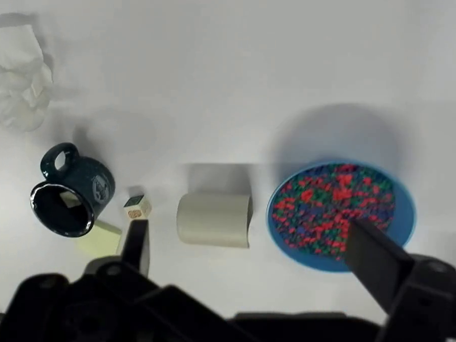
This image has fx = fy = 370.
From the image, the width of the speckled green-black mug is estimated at 101 millimetres.
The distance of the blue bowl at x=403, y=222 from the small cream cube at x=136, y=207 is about 370 millimetres.
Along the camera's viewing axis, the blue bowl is 467 millimetres out.
